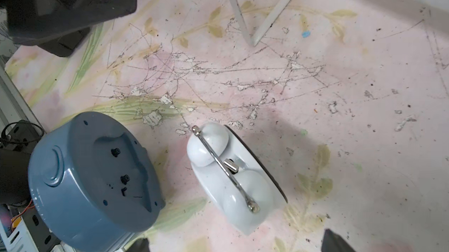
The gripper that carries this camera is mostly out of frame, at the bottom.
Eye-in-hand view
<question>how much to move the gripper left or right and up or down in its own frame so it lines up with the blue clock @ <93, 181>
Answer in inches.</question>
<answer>Left 4.5 in, down 1.6 in</answer>
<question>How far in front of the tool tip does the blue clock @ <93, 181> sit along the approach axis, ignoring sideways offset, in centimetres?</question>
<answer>8.3 cm</answer>
